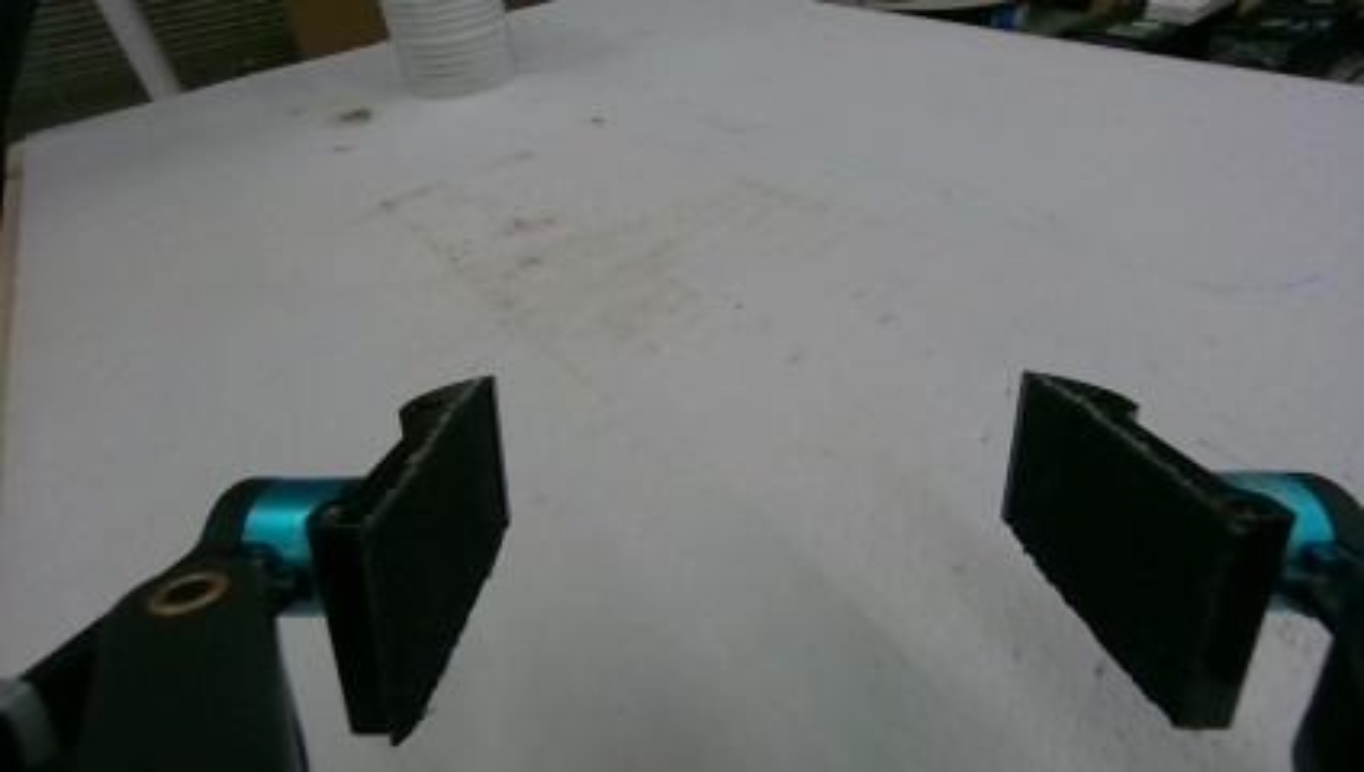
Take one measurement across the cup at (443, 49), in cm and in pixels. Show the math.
Real size ≈ 6.5 cm
Edge pixels: (397, 49), (509, 49)
Apparent size = 509 - 397 = 112 px
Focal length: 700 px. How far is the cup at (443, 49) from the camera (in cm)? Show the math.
Depth = focal length × real size / apparent size = 700 × 6.5 / 112 = 40.6 cm
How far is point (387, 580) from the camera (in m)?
0.066
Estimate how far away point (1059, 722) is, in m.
0.117
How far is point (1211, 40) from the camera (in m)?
1.064
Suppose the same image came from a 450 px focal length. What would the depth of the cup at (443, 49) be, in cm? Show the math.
Depth = focal length × real size / apparent size = 450 × 6.5 / 112 = 26.1 cm
